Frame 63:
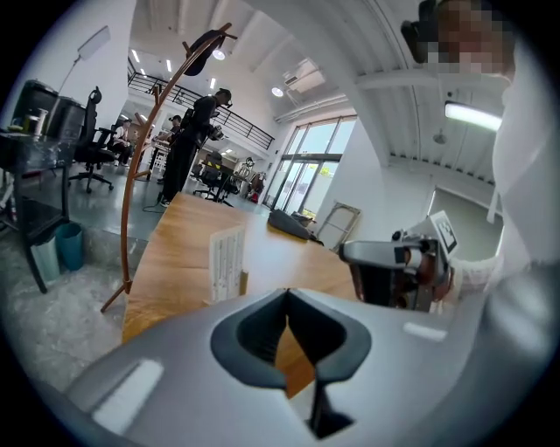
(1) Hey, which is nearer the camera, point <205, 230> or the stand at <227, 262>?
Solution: The stand at <227, 262>.
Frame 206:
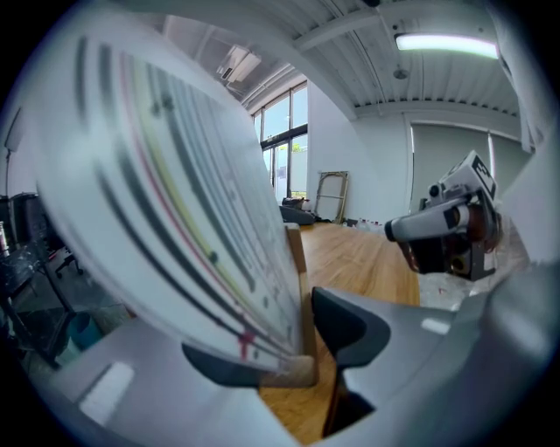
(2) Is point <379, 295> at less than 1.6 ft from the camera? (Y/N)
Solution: Y.
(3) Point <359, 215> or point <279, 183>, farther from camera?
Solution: Point <279, 183>.
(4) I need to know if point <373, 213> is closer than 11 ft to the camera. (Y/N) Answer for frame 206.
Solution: Y.
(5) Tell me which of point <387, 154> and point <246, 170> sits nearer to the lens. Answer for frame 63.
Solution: Point <246, 170>.
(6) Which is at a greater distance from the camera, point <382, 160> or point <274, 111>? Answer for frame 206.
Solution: Point <274, 111>.
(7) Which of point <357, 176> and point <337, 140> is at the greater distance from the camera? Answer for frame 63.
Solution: Point <337, 140>.
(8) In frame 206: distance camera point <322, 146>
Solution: 9.4 ft.
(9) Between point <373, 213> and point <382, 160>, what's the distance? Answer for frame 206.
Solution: 3.6 ft.
